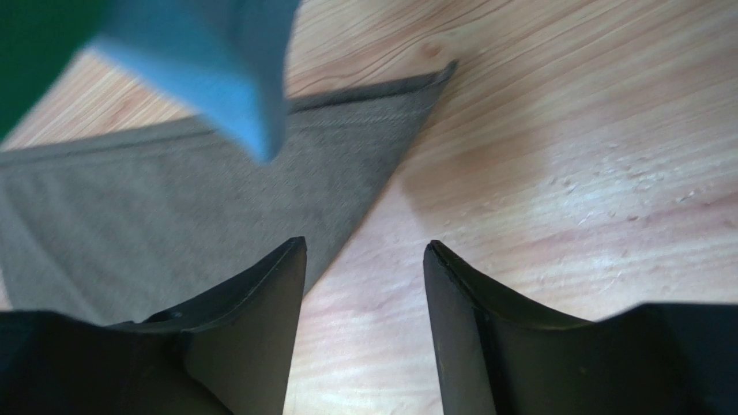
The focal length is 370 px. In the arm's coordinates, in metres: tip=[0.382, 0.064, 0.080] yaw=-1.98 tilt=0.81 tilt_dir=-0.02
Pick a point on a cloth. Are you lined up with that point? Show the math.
Cloth: at (145, 212)
Where the gripper would land if it went straight down: (406, 221)
Offset right in the picture ≈ -0.206 m
Offset up in the picture ≈ -0.004 m
Picture right, in the arm's axes = (cos(yaw), sin(yaw)) = (cos(-1.98), sin(-1.98)) = (-0.398, -0.917)
Picture up, in the arm's axes = (-sin(yaw), cos(yaw)) = (0.917, -0.398)
Move = offset right × picture right + offset up × picture up = -0.206 × (-0.398, -0.917) + (-0.004) × (0.917, -0.398) = (0.078, 0.190) m
Goal = tip + move = (0.382, 0.064) + (0.078, 0.190) = (0.460, 0.254) m
Length of the move = √(0.078² + 0.190²) = 0.205 m
Lined up (within 0.02 m)? 0.205 ≥ 0.02, so no
